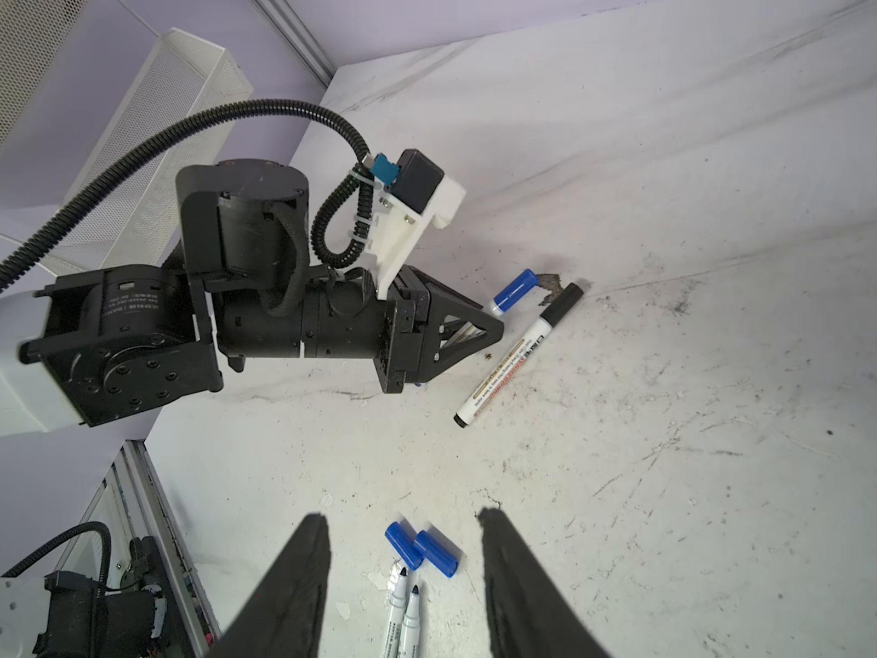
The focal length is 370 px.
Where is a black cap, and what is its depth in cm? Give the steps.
Pixel: (571, 293)
Edge pixels: (546, 321), (578, 286)
Size in the image = sqrt((578 - 546)**2 + (321 - 286)**2) = 47 px
True size ~ 3.4 cm
Depth = focal length * true size / size in the image = 370 * 3.4 / 47 = 26.8 cm
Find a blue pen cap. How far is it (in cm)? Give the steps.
Pixel: (520, 286)
Edge pixels: (496, 307), (534, 273)
Size in the image = sqrt((534 - 496)**2 + (307 - 273)**2) = 51 px
True size ~ 4.0 cm
Depth = focal length * true size / size in the image = 370 * 4.0 / 51 = 29.0 cm
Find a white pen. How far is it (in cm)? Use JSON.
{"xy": [411, 622], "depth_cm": 27.1}
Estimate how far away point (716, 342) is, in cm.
23.1
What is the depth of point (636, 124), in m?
0.307
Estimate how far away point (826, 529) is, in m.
0.182
